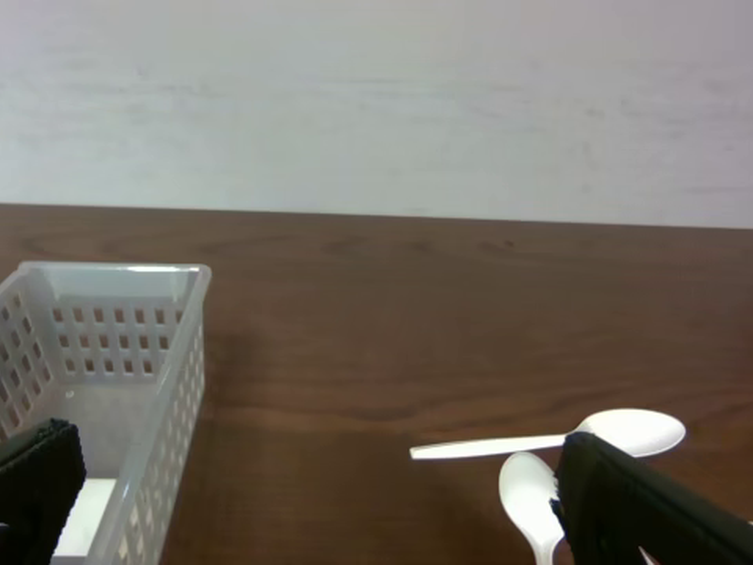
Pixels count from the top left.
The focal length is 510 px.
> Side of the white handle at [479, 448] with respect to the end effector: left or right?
Right, judging by the image.
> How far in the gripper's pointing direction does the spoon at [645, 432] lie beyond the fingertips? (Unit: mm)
I'd say 173 millimeters.
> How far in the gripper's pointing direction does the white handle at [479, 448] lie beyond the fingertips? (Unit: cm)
About 17.1 centimeters along the axis.
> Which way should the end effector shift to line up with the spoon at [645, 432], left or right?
Should be right.
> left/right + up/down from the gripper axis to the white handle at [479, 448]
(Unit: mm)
Move 100 millimeters right and 153 millimeters down.
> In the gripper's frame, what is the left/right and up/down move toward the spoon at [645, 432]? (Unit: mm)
Move 201 millimeters right and 142 millimeters down.
